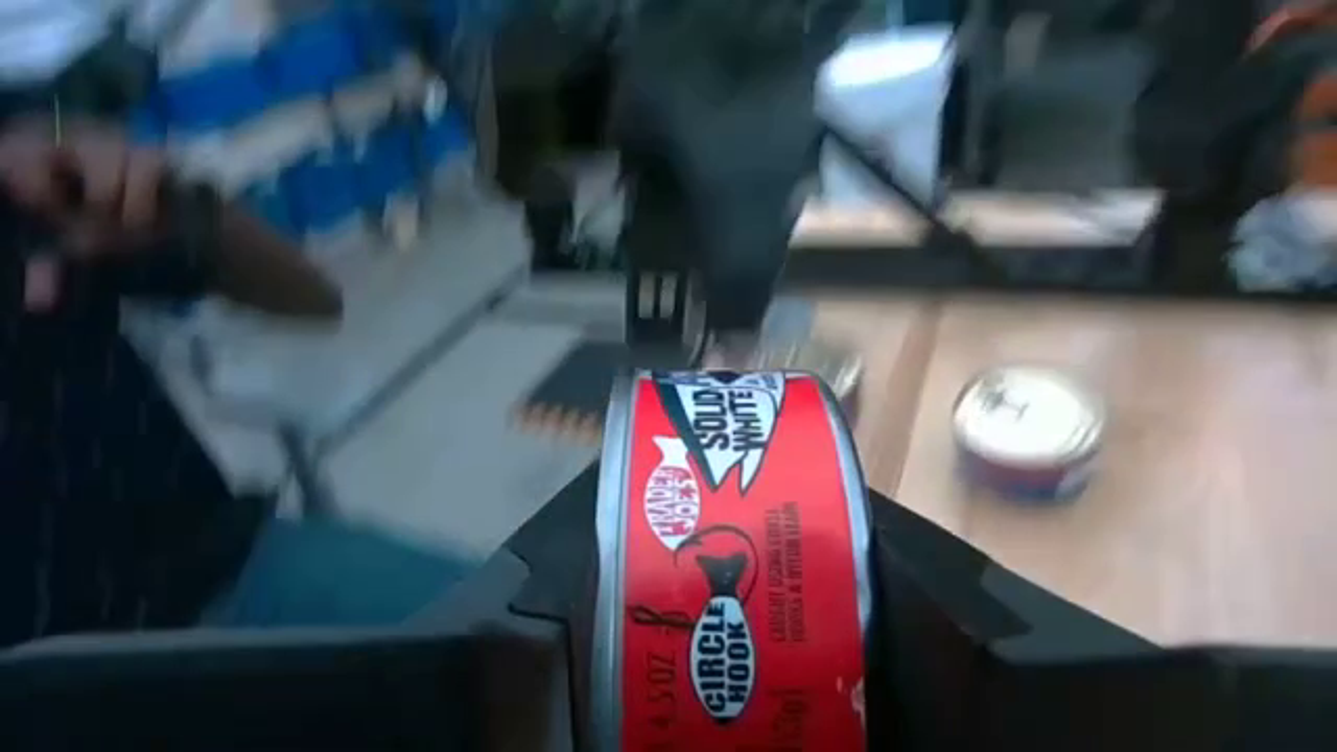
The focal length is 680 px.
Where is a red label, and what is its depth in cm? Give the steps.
Location: (740, 588)
Edges: (625, 562), (853, 562)
Size in pixels = 853 - 625 = 228 px
Actual size: about 2.7 cm
Depth = focal length * actual size / size in pixels = 680 * 2.7 / 228 = 8.1 cm
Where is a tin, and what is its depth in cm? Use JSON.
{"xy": [1028, 416], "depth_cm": 40.7}
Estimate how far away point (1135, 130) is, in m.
0.481
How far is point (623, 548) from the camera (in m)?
0.081
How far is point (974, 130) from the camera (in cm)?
246.5
